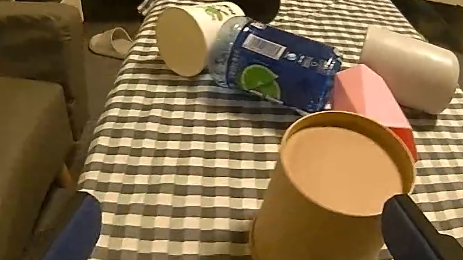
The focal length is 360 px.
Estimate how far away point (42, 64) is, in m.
0.69
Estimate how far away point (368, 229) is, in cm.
15.4
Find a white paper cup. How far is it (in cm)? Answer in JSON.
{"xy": [187, 30], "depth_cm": 33.6}
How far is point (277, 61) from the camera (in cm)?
29.6
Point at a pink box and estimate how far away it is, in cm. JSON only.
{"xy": [362, 90], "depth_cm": 27.5}
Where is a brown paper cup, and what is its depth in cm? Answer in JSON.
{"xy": [316, 240], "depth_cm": 16.3}
